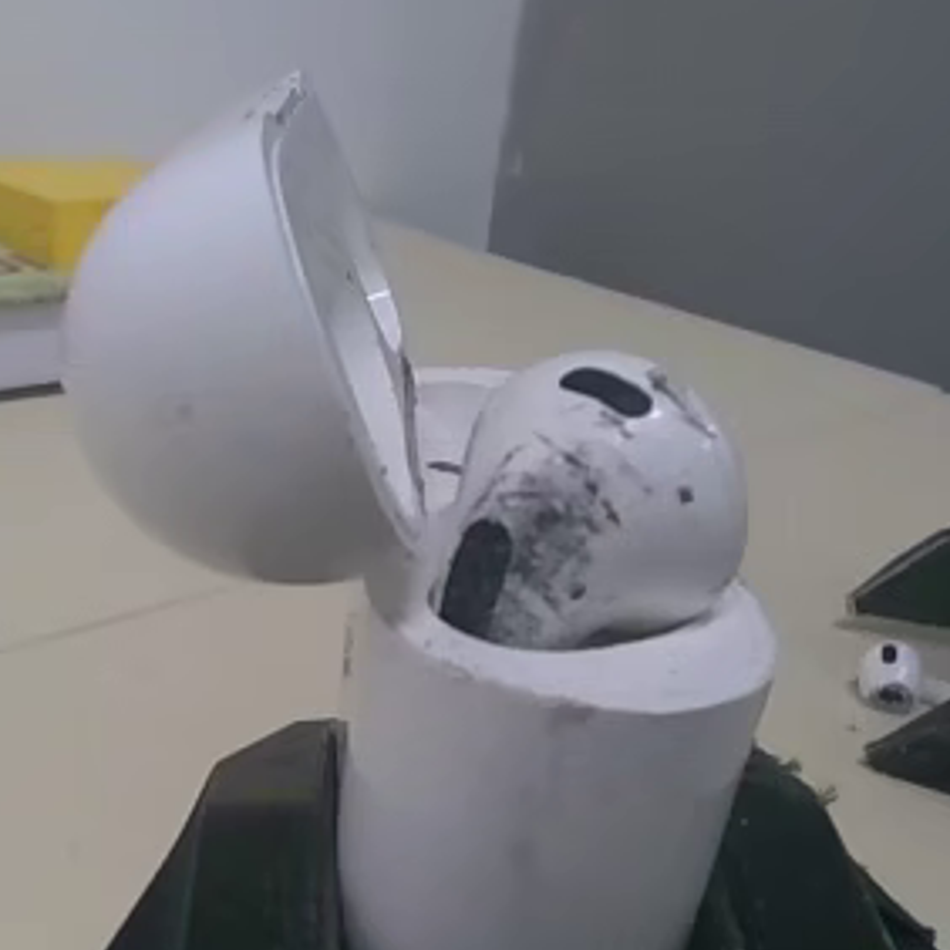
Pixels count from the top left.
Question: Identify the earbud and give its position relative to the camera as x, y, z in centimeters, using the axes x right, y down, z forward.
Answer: (1.0, -0.6, 6.2)

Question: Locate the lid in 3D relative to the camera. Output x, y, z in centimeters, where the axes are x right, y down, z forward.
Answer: (-0.6, -1.2, 5.8)

